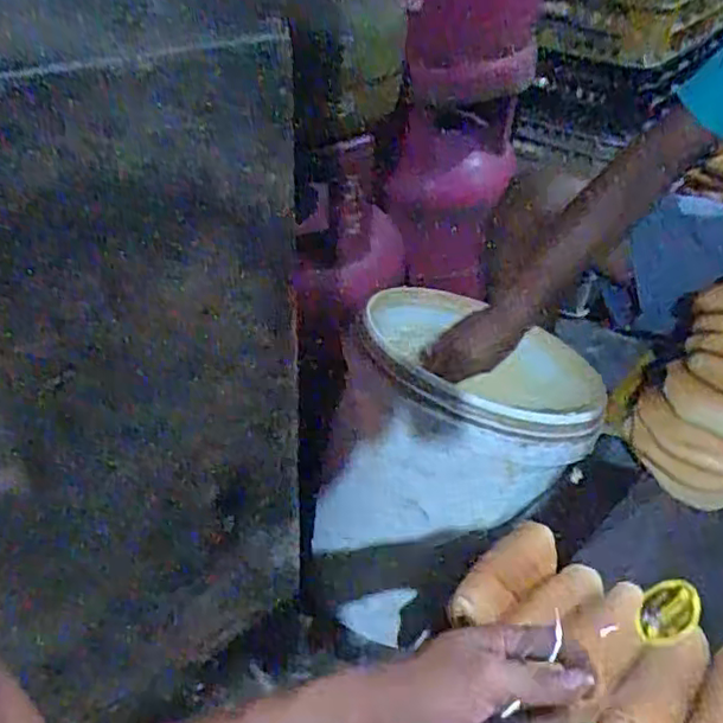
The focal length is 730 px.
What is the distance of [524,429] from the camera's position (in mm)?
746

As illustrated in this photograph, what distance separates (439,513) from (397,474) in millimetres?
65

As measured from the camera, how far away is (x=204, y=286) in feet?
1.58

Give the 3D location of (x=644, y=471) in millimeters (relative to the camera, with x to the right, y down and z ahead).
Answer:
(320, 124, 822)

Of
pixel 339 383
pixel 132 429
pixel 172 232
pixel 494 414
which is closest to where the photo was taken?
pixel 172 232

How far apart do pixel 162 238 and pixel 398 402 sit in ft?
1.43

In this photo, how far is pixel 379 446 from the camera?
81.8 centimetres

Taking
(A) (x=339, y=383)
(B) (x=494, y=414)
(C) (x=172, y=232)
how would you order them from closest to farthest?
1. (C) (x=172, y=232)
2. (B) (x=494, y=414)
3. (A) (x=339, y=383)

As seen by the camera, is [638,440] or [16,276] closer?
[16,276]

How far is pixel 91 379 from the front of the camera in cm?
49.2

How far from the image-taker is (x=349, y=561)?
88.7cm

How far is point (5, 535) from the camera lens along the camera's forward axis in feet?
1.71

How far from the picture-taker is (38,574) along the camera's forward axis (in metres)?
0.54

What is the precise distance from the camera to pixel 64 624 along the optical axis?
57.3 centimetres

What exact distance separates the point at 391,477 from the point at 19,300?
1.637 feet

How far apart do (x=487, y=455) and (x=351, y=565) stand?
0.794 feet

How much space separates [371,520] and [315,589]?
130 mm

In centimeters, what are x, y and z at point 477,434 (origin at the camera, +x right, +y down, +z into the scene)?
(12.1, 7.7, 76.2)

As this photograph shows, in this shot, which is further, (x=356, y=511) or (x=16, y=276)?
(x=356, y=511)

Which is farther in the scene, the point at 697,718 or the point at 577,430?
the point at 577,430

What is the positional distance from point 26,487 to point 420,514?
451mm

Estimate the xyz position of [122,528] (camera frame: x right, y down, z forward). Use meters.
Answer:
(-0.194, 0.135, 0.590)

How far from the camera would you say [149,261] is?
409mm
